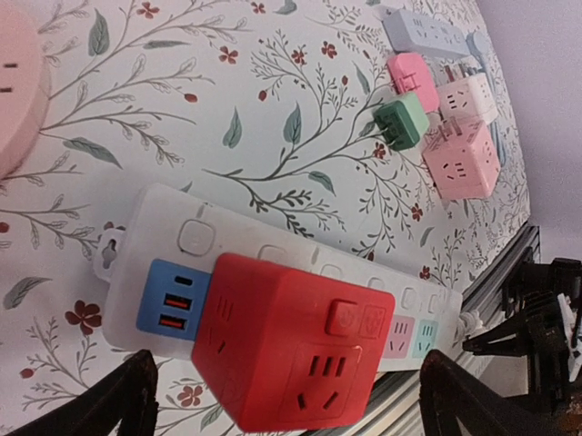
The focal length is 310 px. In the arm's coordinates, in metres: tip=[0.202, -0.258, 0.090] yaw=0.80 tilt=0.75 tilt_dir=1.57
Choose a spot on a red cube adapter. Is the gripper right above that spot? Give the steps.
Red cube adapter: at (292, 340)
Where the gripper would land: (289, 374)
Error right in the picture ≈ 0.002 m
Error up in the picture ≈ 0.013 m
Picture right, in the arm's axes = (cos(yaw), sin(yaw)) = (cos(0.80), sin(0.80)) = (0.697, 0.717)
Picture up, in the arm's axes = (-sin(yaw), cos(yaw)) = (-0.717, 0.697)
Move = error right × picture right + error up × picture up = 0.002 × (0.697, 0.717) + 0.013 × (-0.717, 0.697) = (-0.008, 0.010) m
New position = tip + move = (0.202, -0.258) + (-0.008, 0.010) = (0.194, -0.248) m
Length of the move = √((-0.008)² + 0.010²) = 0.013 m
Lined up (within 0.02 m)? 0.013 < 0.02, so yes
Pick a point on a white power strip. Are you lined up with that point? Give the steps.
White power strip: at (176, 227)
Where the gripper would land: (289, 374)
Error right in the picture ≈ -0.021 m
Error up in the picture ≈ 0.049 m
Picture right, in the arm's axes = (cos(yaw), sin(yaw)) = (cos(0.80), sin(0.80)) = (0.697, 0.717)
Picture up, in the arm's axes = (-sin(yaw), cos(yaw)) = (-0.717, 0.697)
Move = error right × picture right + error up × picture up = -0.021 × (0.697, 0.717) + 0.049 × (-0.717, 0.697) = (-0.050, 0.019) m
New position = tip + move = (0.202, -0.258) + (-0.050, 0.019) = (0.152, -0.239) m
Length of the move = √((-0.050)² + 0.019²) = 0.053 m
Lined up (within 0.02 m)? 0.053 ≥ 0.02, so no
